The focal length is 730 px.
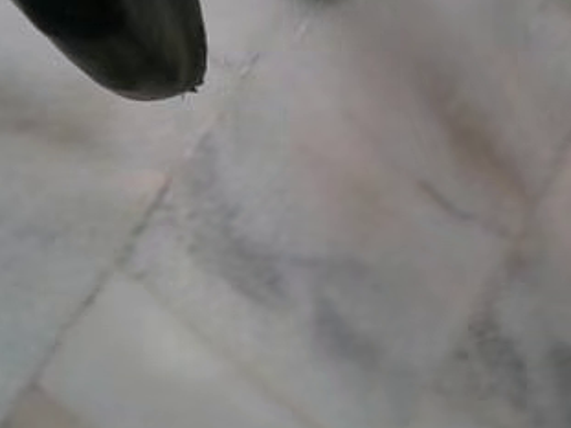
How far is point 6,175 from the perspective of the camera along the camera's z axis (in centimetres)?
62.0

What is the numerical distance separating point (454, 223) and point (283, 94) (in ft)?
0.600

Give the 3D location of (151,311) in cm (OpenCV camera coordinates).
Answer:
(-10.8, 7.9, 63.4)

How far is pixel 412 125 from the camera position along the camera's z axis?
611mm

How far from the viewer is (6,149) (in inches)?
24.31

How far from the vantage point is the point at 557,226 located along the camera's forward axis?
624 mm

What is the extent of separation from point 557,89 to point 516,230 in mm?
129

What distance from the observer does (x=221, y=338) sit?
63.7 cm

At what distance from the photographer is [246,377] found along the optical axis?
64.2 centimetres

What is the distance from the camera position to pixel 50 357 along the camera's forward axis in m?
0.640

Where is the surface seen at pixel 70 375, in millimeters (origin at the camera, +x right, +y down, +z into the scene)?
(-172, 130, 642)

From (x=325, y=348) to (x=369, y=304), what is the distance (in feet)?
0.174

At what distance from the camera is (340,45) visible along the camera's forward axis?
602 mm

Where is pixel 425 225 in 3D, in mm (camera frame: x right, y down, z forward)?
(120, 9, 624)

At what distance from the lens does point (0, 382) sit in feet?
2.110

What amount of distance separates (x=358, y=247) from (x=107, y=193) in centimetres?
21.0

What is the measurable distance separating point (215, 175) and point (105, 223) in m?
0.096

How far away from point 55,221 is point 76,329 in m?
0.090
